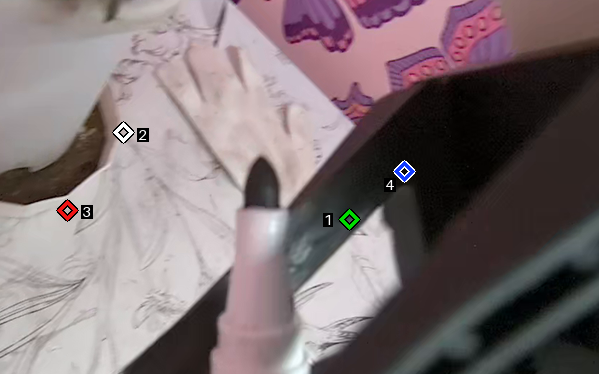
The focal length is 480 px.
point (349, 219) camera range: 0.089m
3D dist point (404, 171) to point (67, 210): 0.259m
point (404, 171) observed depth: 0.097m
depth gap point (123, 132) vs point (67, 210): 0.061m
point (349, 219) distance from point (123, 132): 0.304m
